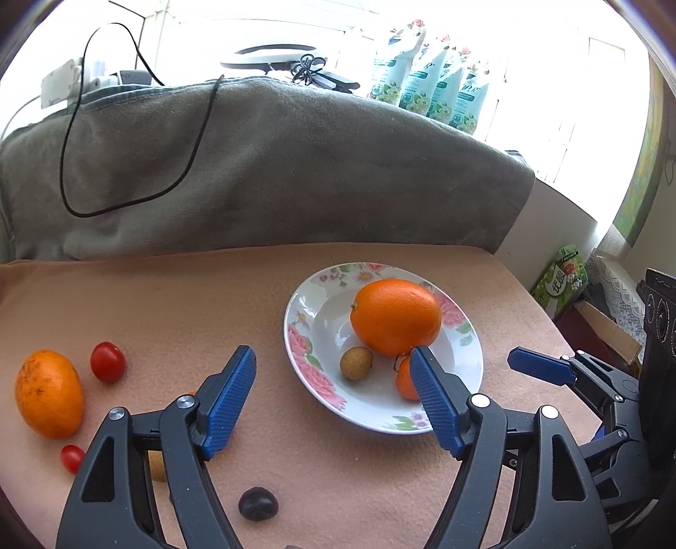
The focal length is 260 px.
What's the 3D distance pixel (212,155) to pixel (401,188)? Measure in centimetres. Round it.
Close to 21 cm.
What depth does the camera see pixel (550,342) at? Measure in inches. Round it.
Around 11 in.
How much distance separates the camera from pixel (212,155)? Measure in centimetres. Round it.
Estimated at 20 cm.
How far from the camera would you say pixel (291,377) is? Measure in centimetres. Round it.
19 cm from the camera.
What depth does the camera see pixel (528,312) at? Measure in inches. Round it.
12 in from the camera.
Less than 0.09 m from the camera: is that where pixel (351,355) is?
no
